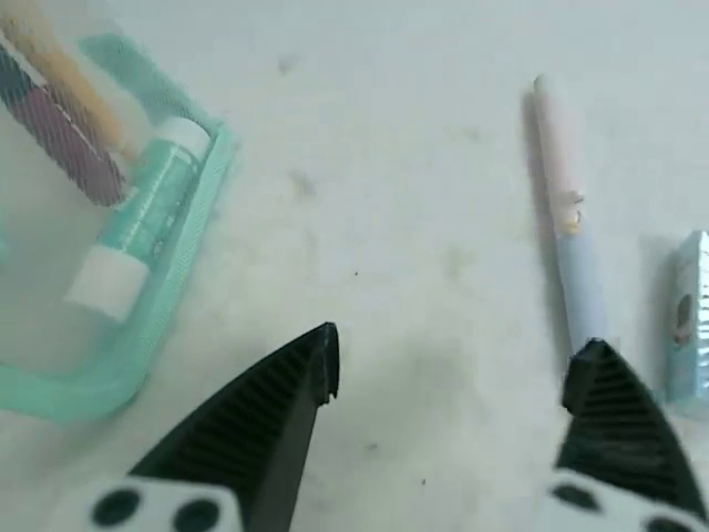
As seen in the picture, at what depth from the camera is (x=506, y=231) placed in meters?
0.194

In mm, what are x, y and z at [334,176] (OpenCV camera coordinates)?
(-13, -37, 206)

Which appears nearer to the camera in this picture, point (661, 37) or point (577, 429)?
point (577, 429)

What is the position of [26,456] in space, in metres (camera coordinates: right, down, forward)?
(-0.113, 0.063, 0.165)

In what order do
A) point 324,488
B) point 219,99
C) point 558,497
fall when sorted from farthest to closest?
point 219,99, point 324,488, point 558,497

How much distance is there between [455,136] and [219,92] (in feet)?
0.355

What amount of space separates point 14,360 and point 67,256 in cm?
4.2

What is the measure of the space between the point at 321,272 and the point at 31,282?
0.111 metres

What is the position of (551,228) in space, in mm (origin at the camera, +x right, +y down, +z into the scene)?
(71, -14, 193)

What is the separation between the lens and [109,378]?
164 millimetres

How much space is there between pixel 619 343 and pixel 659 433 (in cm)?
8.8

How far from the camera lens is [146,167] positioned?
7.02 inches

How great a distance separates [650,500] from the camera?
0.078 metres

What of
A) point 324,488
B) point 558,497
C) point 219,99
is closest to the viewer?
point 558,497

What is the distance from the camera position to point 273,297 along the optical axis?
185 millimetres

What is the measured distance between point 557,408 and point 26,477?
176mm

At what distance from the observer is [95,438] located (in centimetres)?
16.7

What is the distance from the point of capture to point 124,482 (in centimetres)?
7.4

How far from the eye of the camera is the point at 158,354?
178 millimetres

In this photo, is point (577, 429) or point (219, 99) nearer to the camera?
point (577, 429)

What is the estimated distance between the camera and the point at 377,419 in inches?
6.53

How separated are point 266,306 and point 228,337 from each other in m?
0.017

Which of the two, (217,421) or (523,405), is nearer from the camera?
(217,421)
